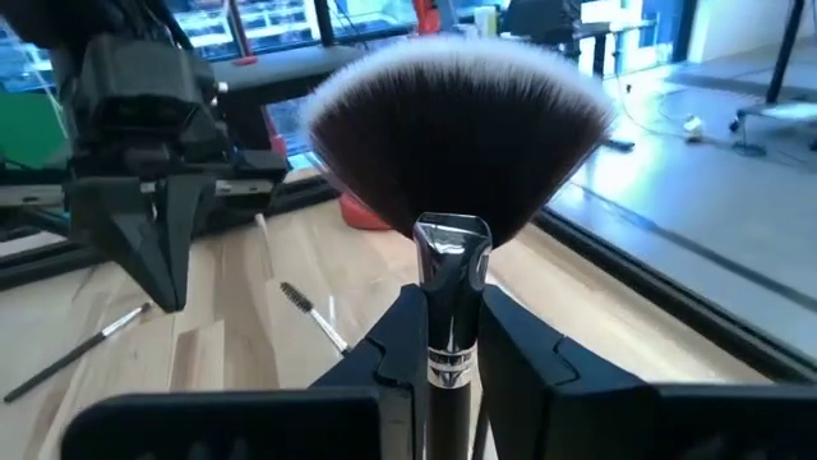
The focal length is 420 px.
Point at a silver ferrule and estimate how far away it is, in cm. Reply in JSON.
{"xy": [452, 235], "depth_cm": 9.8}
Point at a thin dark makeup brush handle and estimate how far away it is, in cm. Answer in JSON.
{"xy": [449, 400], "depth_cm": 10.9}
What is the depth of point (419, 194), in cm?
10.3
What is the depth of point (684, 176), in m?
2.385
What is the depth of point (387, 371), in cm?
6.3
